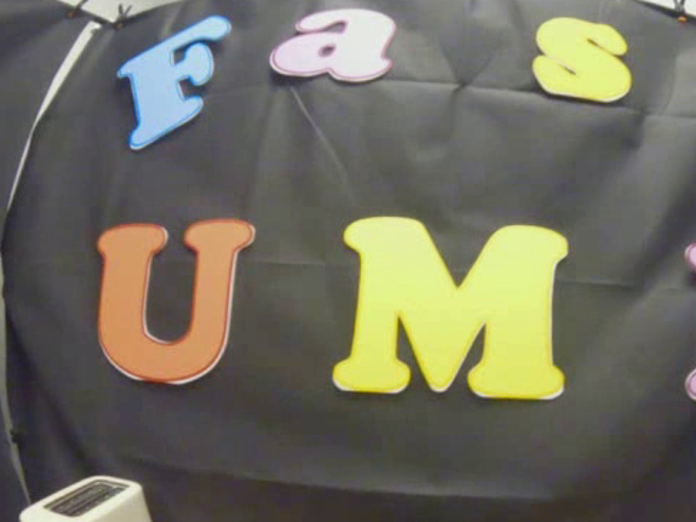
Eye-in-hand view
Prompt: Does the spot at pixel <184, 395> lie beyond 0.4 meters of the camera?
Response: yes

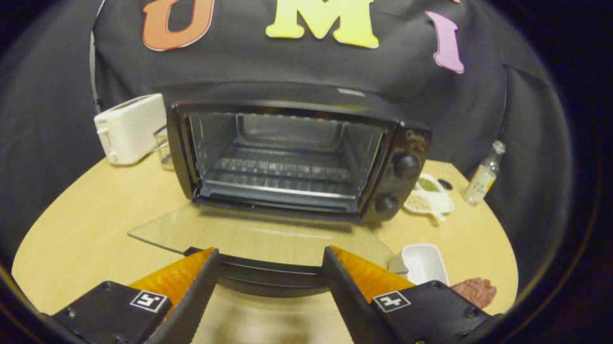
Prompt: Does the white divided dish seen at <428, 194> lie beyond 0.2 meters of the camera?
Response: yes

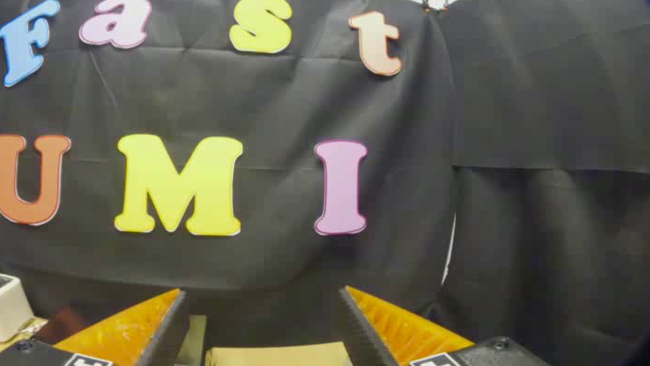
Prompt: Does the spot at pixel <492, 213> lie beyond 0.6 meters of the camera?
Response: yes

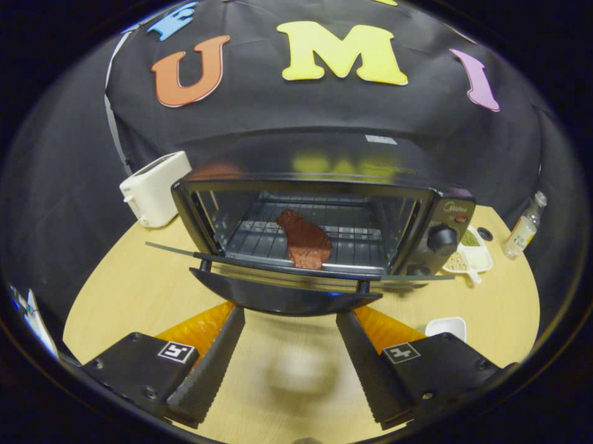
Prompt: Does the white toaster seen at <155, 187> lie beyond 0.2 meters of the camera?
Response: yes

